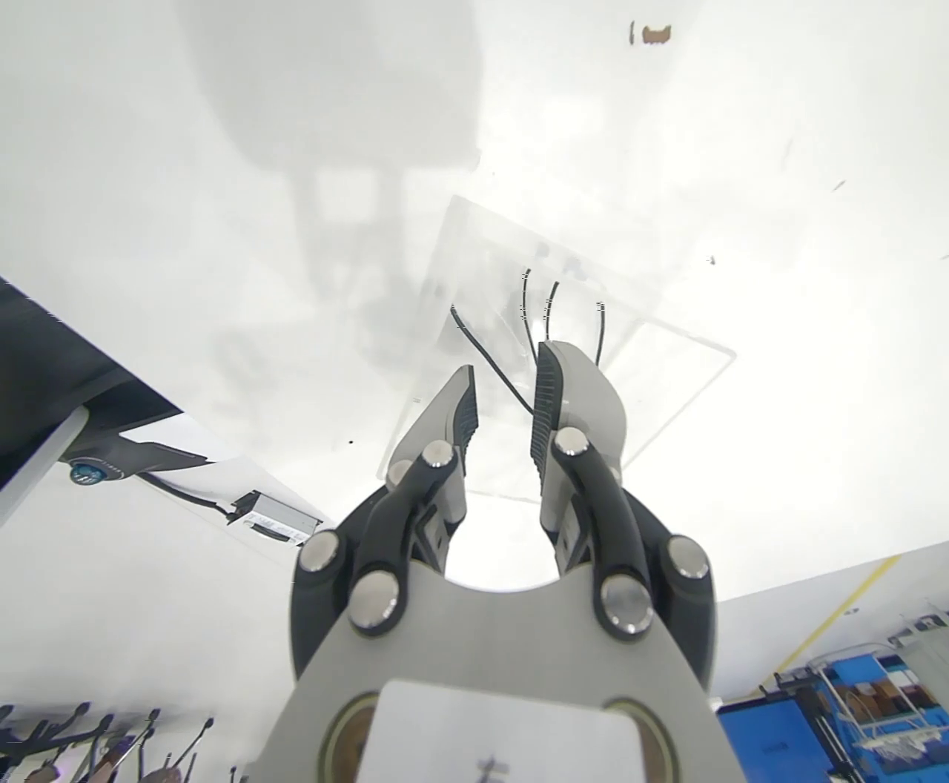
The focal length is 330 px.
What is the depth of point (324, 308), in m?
0.126
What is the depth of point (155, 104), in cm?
8.8
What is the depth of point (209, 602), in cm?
145.4
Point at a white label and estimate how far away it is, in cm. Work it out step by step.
Position in the image: (430, 732)
Edges: (371, 731), (637, 731)
Apparent size = 637 − 371 = 266 px
Real size ≈ 3.5 cm
Depth = focal length × real size ÷ apparent size = 330 × 3.5 ÷ 266 = 4.3 cm
